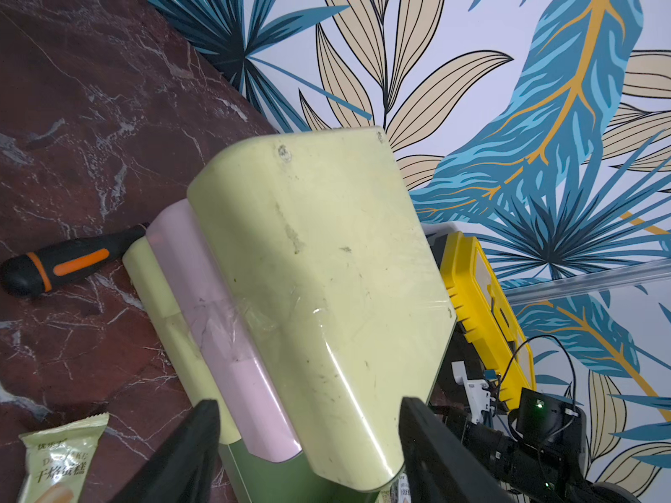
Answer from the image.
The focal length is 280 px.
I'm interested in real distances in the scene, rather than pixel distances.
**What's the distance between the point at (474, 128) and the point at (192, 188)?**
About 19.6 in

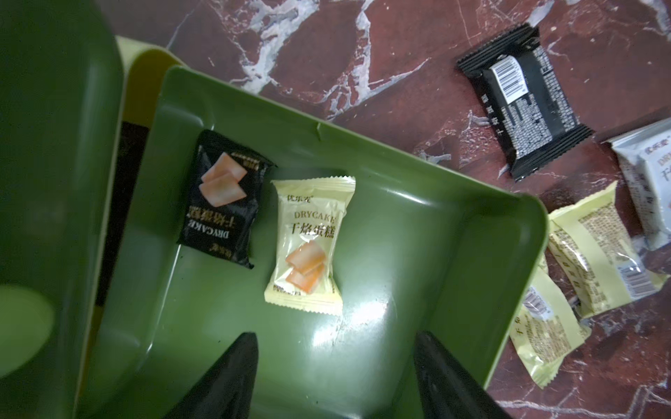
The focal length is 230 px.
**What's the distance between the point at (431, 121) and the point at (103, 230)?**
About 7.6 in

